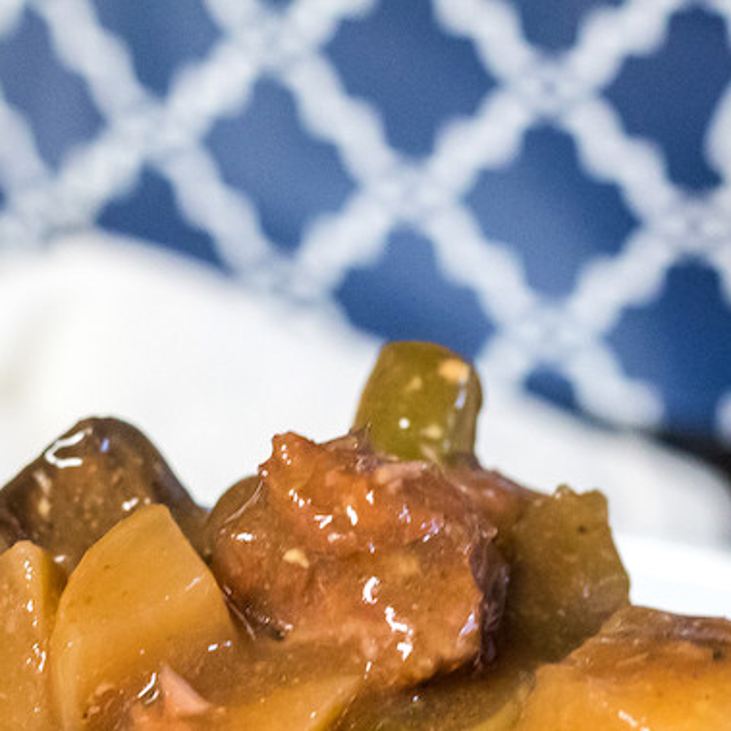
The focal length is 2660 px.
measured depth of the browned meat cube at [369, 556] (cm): 22.5
